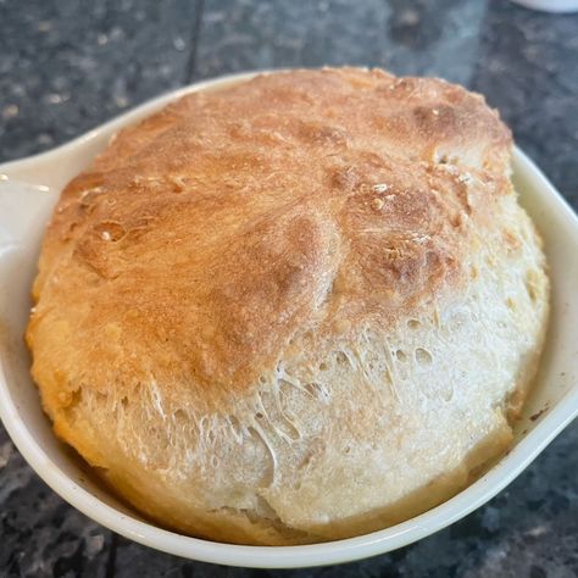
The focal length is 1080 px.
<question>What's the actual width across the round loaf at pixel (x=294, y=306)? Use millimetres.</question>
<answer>165 mm.</answer>
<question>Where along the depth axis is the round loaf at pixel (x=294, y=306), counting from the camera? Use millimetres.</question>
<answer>333 mm.</answer>
